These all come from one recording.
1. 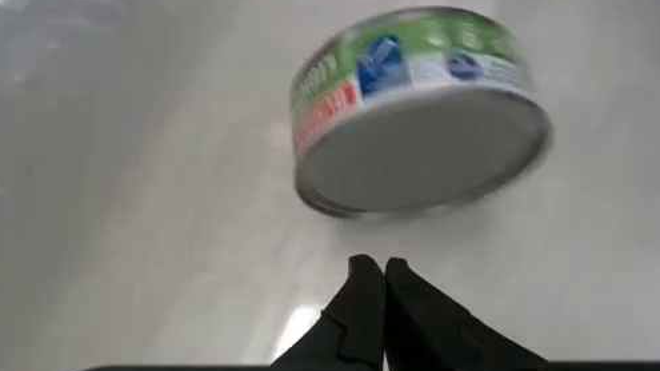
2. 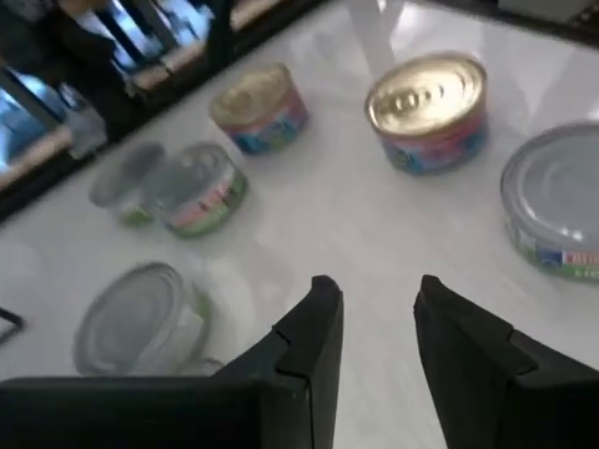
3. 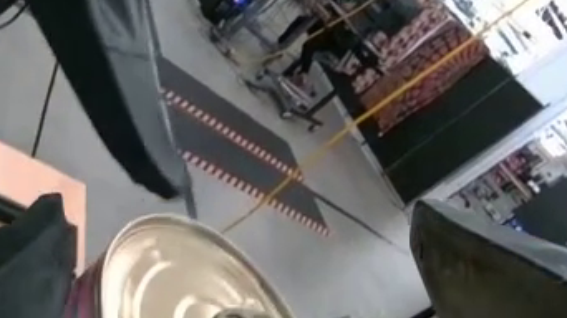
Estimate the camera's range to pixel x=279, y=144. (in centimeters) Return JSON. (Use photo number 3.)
{"result_cm": 435.8}
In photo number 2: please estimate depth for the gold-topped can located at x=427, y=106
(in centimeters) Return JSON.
{"result_cm": 26.6}
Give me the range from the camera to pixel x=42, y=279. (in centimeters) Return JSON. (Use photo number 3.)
{"result_cm": 8.4}
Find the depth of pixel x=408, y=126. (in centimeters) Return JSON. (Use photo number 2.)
{"result_cm": 26.2}
